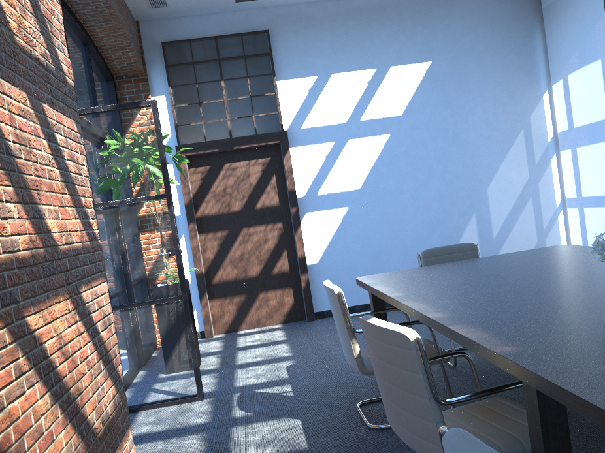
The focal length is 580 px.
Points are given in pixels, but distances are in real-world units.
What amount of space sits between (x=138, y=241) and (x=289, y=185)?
2.96m

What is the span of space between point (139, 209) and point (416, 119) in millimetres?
4204

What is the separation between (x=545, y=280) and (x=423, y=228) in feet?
13.9

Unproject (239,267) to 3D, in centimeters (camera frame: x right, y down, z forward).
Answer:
(-81, 52, 740)

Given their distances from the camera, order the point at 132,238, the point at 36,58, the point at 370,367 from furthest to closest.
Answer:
the point at 132,238
the point at 370,367
the point at 36,58

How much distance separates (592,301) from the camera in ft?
8.59

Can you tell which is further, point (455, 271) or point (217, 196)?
point (217, 196)

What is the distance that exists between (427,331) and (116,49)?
4.58 m

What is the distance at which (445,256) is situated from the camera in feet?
16.6

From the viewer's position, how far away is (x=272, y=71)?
23.9 feet

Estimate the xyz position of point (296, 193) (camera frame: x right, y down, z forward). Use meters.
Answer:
(-0.07, -0.42, 7.41)

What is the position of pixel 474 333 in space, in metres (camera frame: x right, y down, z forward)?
(0.71, 0.44, 2.37)

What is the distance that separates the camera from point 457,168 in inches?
300

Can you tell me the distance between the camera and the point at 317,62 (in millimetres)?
7409

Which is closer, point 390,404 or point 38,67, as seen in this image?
point 390,404

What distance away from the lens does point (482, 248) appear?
7656mm

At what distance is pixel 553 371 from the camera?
1.77 metres

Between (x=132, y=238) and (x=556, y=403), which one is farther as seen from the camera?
(x=132, y=238)

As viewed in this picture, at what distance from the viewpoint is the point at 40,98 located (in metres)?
2.91

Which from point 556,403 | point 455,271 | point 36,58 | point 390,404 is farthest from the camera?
point 455,271

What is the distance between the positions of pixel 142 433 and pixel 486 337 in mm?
2834

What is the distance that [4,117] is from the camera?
239 cm

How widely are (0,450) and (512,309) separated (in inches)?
85.8
